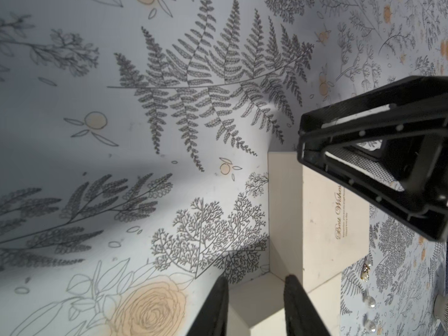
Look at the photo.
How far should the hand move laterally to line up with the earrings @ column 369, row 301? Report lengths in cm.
That's 15.1 cm right.
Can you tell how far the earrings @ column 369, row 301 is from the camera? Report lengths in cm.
27.2 cm from the camera.
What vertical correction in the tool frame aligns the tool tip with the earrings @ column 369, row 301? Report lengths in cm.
Move 18.1 cm down.
